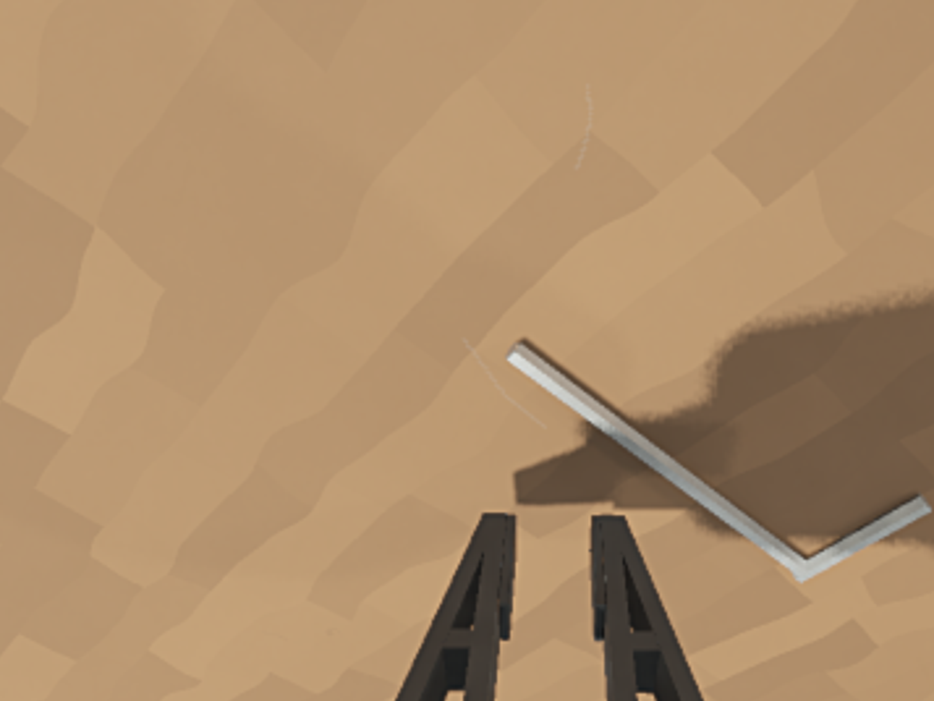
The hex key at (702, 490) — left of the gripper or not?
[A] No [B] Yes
A
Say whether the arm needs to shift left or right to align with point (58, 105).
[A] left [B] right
A
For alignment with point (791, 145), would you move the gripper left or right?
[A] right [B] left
A
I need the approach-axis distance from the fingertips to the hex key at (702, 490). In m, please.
0.006m
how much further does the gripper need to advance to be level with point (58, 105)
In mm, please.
10mm
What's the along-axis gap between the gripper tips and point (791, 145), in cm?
0.6cm
